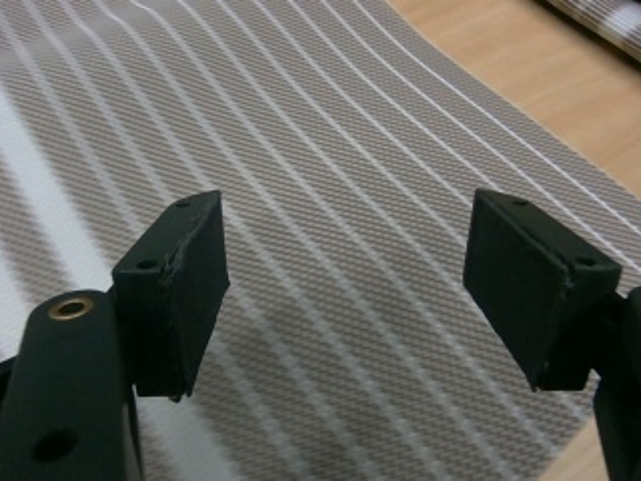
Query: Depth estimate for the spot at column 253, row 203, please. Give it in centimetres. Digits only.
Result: 14.1
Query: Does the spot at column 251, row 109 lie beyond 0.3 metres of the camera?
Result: No
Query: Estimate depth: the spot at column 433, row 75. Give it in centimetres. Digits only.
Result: 17.8
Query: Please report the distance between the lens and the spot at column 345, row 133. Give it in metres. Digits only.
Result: 0.159
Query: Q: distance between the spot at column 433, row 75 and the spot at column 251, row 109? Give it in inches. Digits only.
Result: 3.0
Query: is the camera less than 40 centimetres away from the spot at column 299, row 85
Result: Yes
